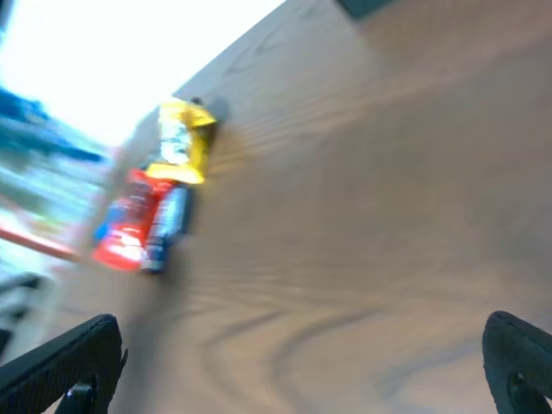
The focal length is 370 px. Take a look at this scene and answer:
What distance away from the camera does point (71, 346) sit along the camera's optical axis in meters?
0.081

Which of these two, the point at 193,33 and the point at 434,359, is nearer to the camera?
the point at 434,359

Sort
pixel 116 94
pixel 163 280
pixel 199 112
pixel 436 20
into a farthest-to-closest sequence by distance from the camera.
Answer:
1. pixel 116 94
2. pixel 199 112
3. pixel 163 280
4. pixel 436 20

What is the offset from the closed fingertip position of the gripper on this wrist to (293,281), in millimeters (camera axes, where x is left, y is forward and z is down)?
(-10, 212, 27)

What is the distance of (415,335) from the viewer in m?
0.211

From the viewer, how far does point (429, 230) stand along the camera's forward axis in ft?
0.772

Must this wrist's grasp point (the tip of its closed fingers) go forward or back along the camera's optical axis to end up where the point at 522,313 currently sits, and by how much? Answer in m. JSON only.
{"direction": "forward", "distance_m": 0.082}

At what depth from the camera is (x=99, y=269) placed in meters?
0.691

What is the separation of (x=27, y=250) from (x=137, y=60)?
0.624 meters

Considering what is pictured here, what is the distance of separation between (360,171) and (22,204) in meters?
1.120

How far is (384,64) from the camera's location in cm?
34.8

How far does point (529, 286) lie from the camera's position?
0.589ft

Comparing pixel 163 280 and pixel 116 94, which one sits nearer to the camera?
pixel 163 280

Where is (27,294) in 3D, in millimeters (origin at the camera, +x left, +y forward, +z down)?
(241, 374, 86)

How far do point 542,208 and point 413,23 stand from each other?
0.233m

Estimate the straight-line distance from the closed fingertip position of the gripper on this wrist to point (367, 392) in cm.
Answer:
15.2

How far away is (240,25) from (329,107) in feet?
1.531

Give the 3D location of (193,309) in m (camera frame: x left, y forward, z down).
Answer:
(0.086, 0.398, 0.108)

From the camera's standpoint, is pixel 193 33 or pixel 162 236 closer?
pixel 162 236

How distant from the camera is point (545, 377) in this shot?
65mm

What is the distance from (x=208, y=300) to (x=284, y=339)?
0.125 m

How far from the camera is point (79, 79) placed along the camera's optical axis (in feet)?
3.494

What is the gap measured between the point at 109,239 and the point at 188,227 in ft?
0.553

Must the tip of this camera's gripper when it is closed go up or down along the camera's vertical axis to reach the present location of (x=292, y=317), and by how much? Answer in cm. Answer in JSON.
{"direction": "down", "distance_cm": 5.1}

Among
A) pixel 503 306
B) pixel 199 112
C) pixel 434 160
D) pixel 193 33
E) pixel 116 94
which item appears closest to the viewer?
pixel 503 306

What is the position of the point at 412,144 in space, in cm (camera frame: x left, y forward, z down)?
(-10.4, 27.9, -4.8)

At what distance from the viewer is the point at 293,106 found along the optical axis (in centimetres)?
44.1
